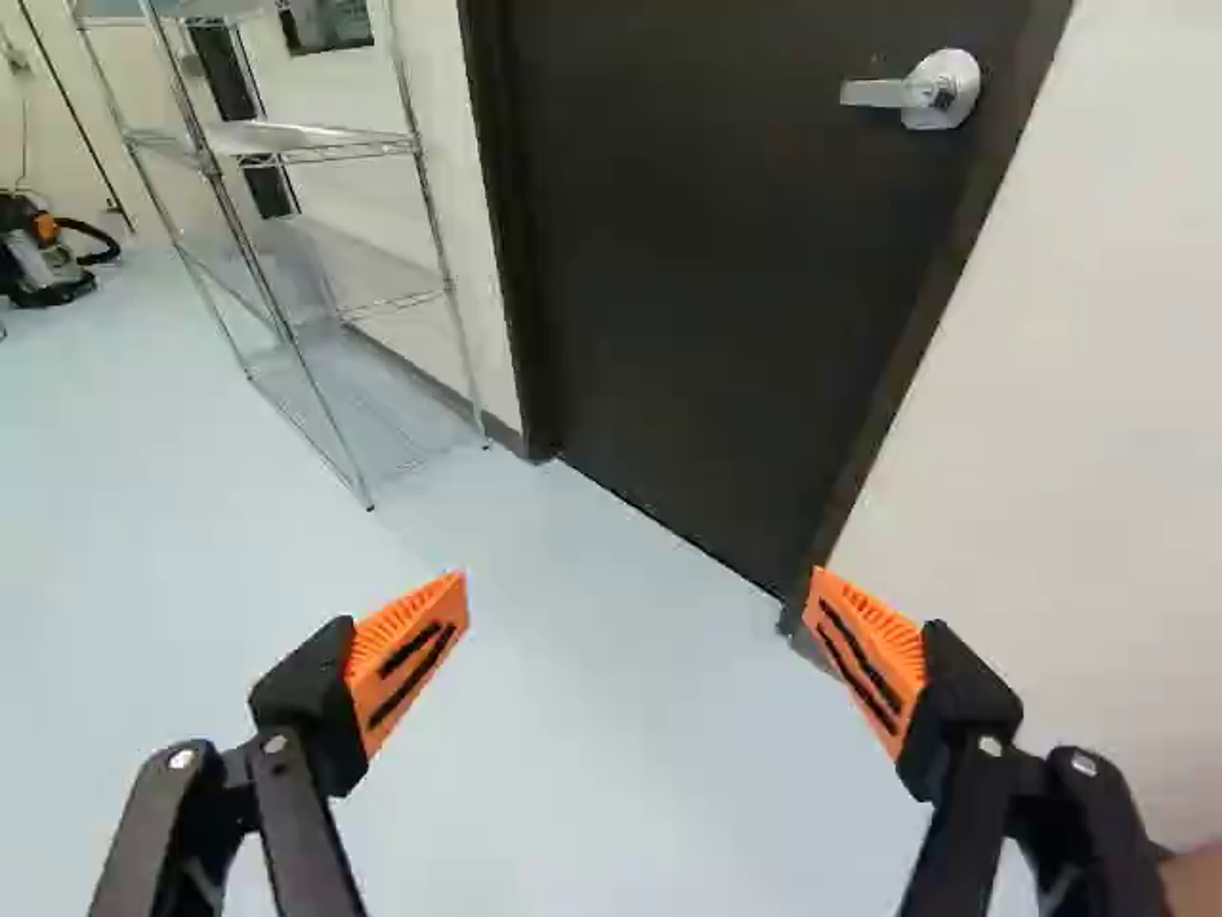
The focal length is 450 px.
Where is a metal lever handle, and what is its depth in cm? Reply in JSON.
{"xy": [936, 96], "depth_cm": 49.2}
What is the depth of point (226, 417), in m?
1.703
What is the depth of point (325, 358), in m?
2.013
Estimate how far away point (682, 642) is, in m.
1.041
